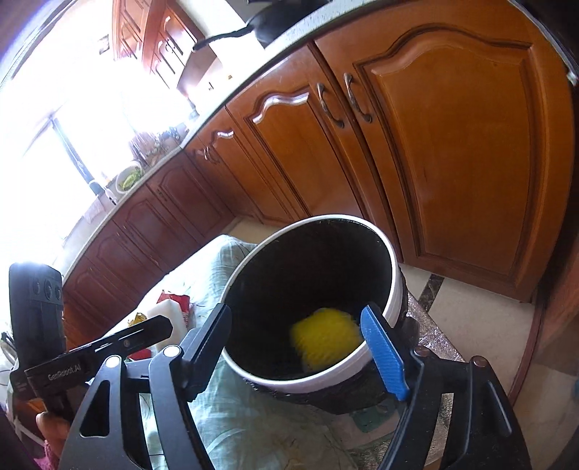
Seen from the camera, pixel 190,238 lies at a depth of 1.55 m.
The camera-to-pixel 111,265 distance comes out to 1.20 m.
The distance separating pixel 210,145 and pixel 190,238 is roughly 0.80 m.
